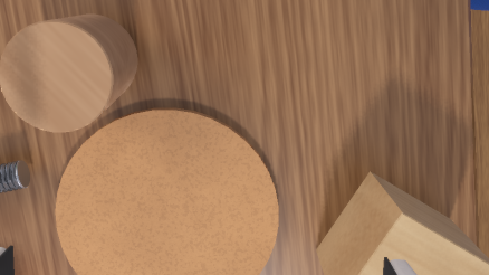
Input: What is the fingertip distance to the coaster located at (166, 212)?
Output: 8.2 cm
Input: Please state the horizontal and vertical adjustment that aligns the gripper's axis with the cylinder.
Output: 4.4 cm left and 5.2 cm up
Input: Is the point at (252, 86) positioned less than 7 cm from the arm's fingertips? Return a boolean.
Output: false
